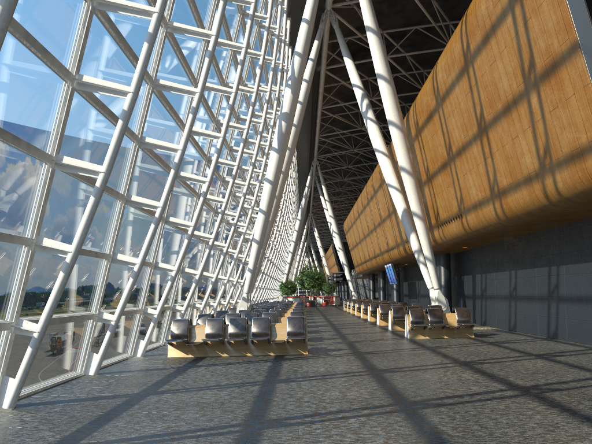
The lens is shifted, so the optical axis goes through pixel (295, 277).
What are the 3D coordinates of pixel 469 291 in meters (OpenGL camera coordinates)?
(7.15, -0.59, -21.04)

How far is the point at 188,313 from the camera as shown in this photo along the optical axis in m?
17.4

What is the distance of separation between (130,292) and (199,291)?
29.6 ft

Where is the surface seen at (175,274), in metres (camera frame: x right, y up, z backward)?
(-2.86, 0.07, -12.07)

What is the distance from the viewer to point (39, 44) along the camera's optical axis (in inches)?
231

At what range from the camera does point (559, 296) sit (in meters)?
13.7

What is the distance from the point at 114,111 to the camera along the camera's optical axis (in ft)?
27.4

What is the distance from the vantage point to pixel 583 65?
8236 millimetres

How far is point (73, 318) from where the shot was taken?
8.43m

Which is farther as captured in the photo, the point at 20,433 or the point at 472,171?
the point at 472,171

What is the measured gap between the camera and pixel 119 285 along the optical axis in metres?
10.4

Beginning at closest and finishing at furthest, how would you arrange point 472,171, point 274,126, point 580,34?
1. point 580,34
2. point 472,171
3. point 274,126

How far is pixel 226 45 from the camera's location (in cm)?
1228

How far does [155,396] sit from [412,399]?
3.54 meters

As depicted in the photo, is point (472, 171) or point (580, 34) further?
point (472, 171)

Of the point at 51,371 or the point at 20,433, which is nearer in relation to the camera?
the point at 20,433

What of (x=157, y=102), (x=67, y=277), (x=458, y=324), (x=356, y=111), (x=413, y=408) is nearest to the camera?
(x=413, y=408)

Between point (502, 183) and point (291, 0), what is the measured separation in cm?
1466

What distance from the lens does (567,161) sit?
9.40 metres

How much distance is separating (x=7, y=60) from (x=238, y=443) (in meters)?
4.74

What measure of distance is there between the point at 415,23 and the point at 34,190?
30.0 metres

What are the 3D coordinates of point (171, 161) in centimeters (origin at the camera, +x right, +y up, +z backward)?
(-290, 272, -1190)

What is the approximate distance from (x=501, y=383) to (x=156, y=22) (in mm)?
7021
